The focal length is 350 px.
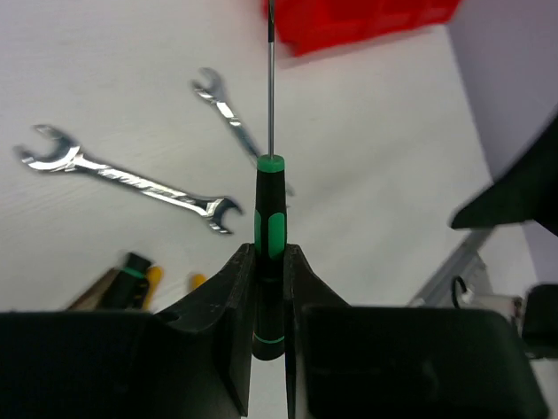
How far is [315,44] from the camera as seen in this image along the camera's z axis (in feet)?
1.182

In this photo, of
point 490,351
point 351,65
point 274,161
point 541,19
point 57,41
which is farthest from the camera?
point 541,19

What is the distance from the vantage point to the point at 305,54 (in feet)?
1.208

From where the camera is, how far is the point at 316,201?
37.7cm

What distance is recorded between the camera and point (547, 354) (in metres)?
0.406

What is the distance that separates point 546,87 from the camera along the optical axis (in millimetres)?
579

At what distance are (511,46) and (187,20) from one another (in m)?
0.569

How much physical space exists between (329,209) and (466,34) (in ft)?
1.602

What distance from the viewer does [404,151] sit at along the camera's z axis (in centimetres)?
49.1

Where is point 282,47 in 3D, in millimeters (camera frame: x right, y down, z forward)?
(3, -173, 370)

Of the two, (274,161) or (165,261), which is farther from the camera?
(165,261)

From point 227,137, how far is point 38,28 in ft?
0.503

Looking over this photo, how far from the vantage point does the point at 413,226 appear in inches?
19.08

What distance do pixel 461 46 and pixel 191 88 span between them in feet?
1.863

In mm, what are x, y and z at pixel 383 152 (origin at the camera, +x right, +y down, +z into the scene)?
(139, -75, 459)

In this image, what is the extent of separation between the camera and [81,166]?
24.4 centimetres

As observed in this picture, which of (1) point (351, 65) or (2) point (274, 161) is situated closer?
(2) point (274, 161)

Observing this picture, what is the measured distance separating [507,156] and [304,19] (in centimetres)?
53.8

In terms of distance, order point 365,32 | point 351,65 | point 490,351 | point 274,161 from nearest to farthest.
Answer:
point 490,351, point 274,161, point 365,32, point 351,65

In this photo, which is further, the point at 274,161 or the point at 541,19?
the point at 541,19

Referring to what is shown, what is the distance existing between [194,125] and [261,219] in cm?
19.9

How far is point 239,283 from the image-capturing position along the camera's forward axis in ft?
0.325

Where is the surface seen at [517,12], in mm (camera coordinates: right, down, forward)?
(393, -324, 565)
